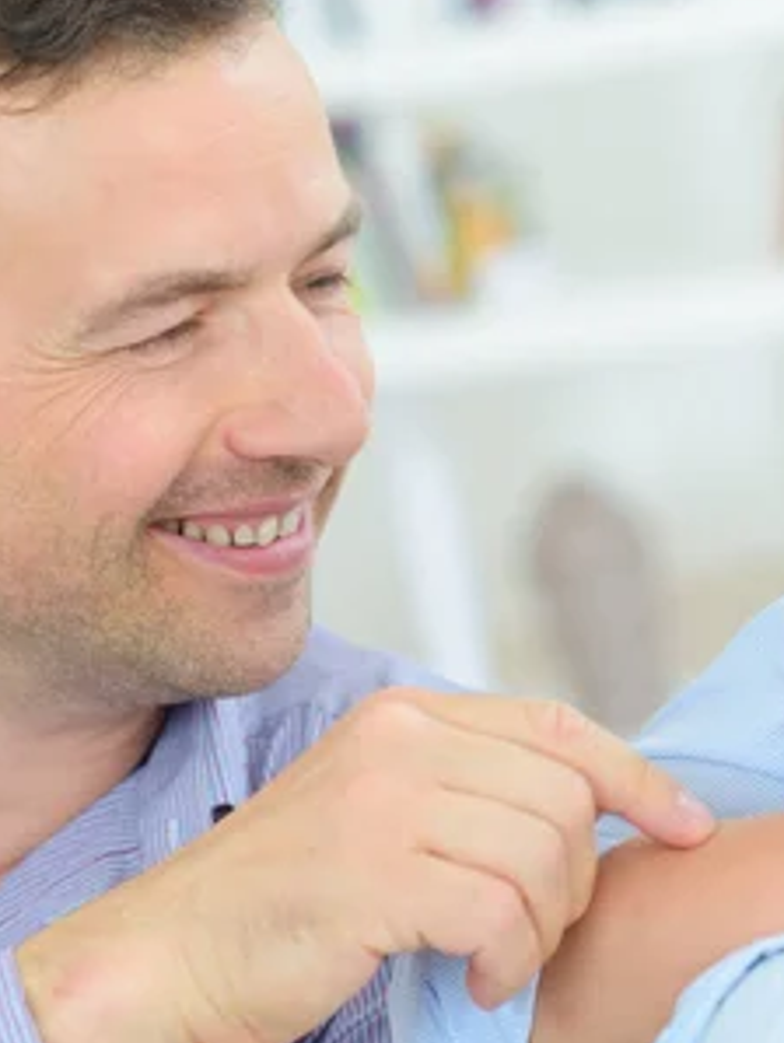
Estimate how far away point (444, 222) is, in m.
4.023
